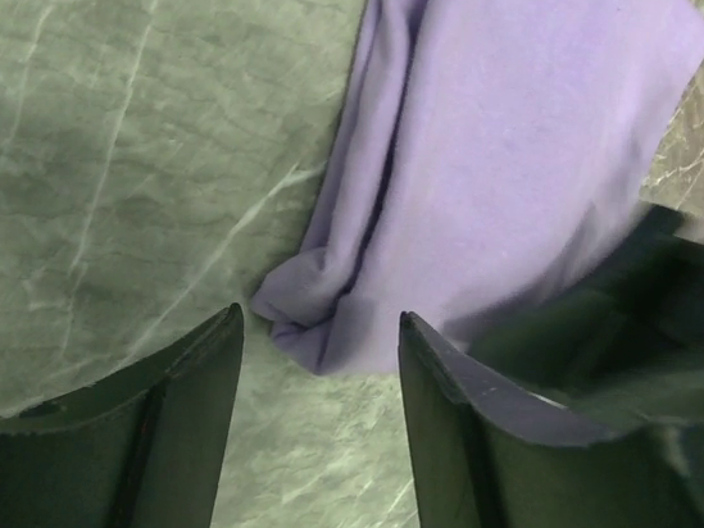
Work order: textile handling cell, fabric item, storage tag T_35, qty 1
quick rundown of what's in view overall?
A light purple piece of cloth lies folded on a greenish surface with pale, marble-like veins. Two dark gripper fingers come in from the bottom edge, and a blurry dark object covers part of the cloth on the right.
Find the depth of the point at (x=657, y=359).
The estimated depth of the point at (x=657, y=359) from the camera is 21.3 cm.
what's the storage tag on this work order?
The storage tag is T_35.
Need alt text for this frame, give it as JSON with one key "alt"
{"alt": "Gripper fingers above a folded lavender cloth on a green marbled surface"}
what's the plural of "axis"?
The plural of "axis" is "axes".
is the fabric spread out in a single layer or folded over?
Folded over
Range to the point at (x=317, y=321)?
The camera sees the point at (x=317, y=321) at a depth of 17.9 cm.
